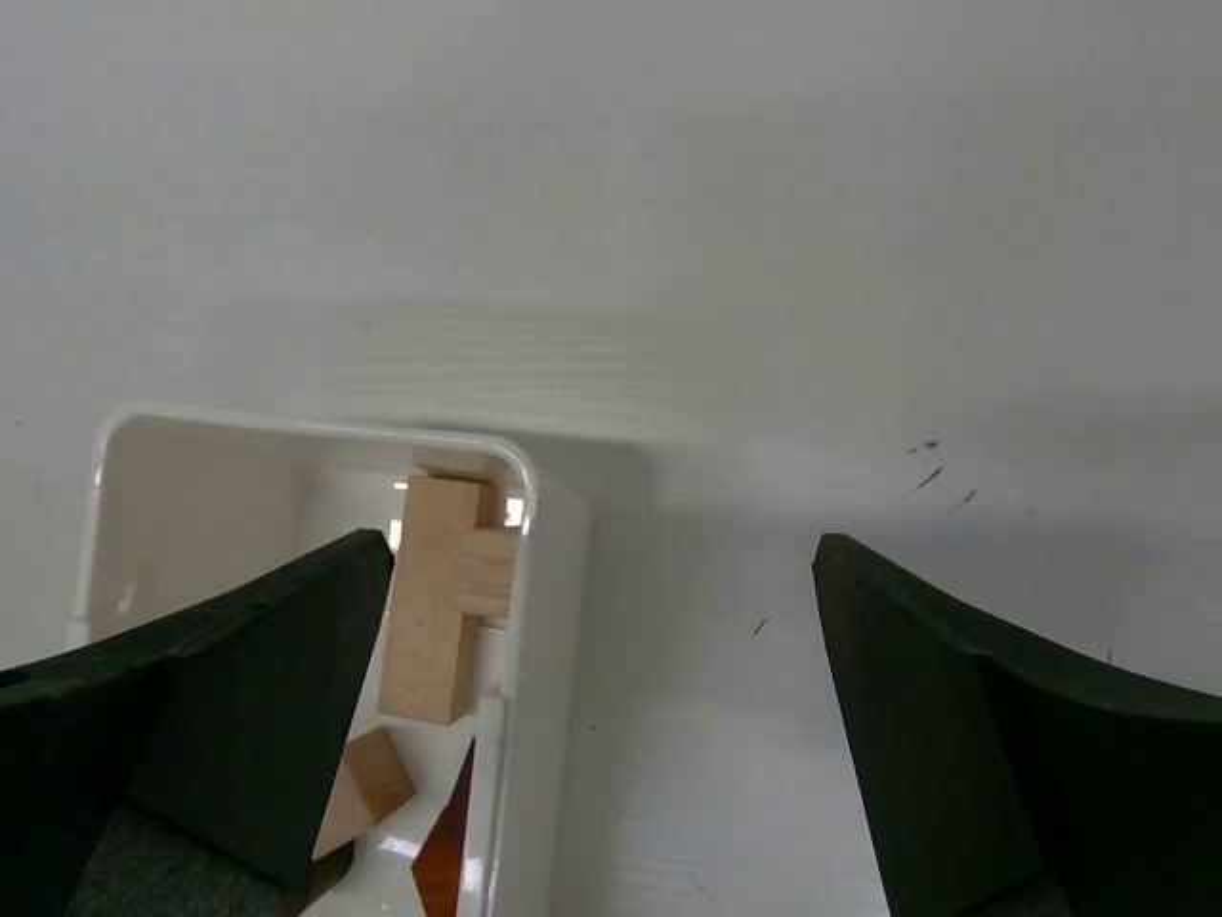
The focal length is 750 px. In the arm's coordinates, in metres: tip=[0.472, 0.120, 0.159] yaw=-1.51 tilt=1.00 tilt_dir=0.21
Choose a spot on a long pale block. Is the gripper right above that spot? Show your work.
Long pale block: pixel (430, 635)
Spot straight below the gripper: (693, 543)
Gap right in the picture ≈ -0.095 m
Gap up in the picture ≈ -0.034 m
Picture right, in the arm's axes = (cos(yaw), sin(yaw)) = (cos(-1.51), sin(-1.51)) = (0.061, -0.998)
Picture up, in the arm's axes = (-sin(yaw), cos(yaw)) = (0.998, 0.061)
Move = gap right * picture right + gap up * picture up = -0.095 * (0.061, -0.998) + (-0.034) * (0.998, 0.061) = (-0.040, 0.093) m
Target = tip + move = (0.472, 0.120) + (-0.040, 0.093) = (0.432, 0.213) m
Distance to move = sqrt((-0.040)^2 + 0.093^2) = 0.101 m
Lined up (within 0.02 m)? 0.101 >= 0.02, so no
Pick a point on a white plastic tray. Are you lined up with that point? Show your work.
White plastic tray: pixel (205, 497)
Spot straight below the gripper: (693, 543)
Gap right in the picture ≈ -0.163 m
Gap up in the picture ≈ 0.015 m
Picture right, in the arm's axes = (cos(yaw), sin(yaw)) = (cos(-1.51), sin(-1.51)) = (0.061, -0.998)
Picture up, in the arm's axes = (-sin(yaw), cos(yaw)) = (0.998, 0.061)
Move = gap right * picture right + gap up * picture up = -0.163 * (0.061, -0.998) + 0.015 * (0.998, 0.061) = (0.005, 0.164) m
Target = tip + move = (0.472, 0.120) + (0.005, 0.164) = (0.477, 0.284) m
Distance to move = sqrt(0.005^2 + 0.164^2) = 0.164 m
Lined up (within 0.02 m)? 0.164 >= 0.02, so no
